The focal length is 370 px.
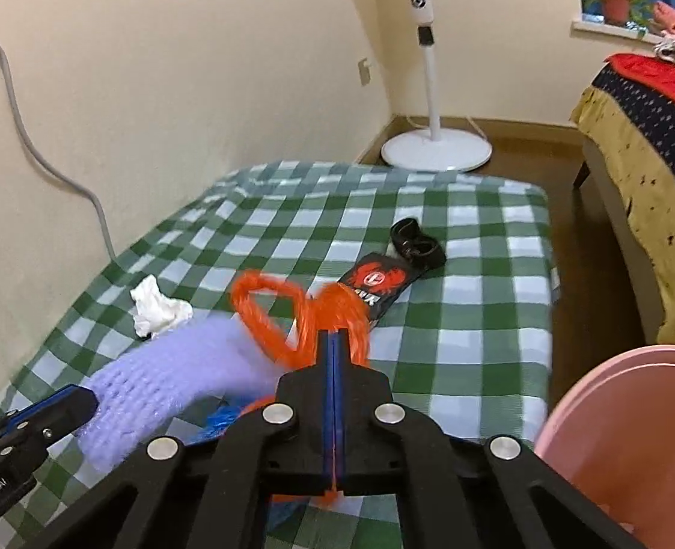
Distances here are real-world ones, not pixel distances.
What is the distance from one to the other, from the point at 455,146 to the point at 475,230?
960 mm

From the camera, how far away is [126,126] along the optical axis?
15.63 inches

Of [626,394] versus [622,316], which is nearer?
[626,394]

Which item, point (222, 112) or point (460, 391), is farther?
point (222, 112)

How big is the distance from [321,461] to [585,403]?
0.796ft

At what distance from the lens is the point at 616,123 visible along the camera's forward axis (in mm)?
571

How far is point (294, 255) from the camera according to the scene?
386 millimetres

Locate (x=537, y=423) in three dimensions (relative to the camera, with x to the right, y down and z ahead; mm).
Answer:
(126, 96, 196)

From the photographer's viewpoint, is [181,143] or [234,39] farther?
[234,39]

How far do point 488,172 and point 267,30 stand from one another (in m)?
0.84

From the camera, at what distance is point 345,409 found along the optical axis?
8.6cm

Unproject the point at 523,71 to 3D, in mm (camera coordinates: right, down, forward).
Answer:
(711, -753, 1114)

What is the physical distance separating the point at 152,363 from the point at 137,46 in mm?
431

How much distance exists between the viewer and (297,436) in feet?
0.26

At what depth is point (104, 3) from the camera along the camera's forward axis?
0.30 m

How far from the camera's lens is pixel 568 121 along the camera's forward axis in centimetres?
117.1

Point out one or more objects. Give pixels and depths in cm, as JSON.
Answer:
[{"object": "black wrapper", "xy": [379, 281], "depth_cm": 31.9}, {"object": "green-and-white checked cloth", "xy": [475, 338], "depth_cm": 25.7}, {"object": "black clip", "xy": [415, 242], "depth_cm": 32.5}]

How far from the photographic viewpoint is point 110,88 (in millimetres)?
357
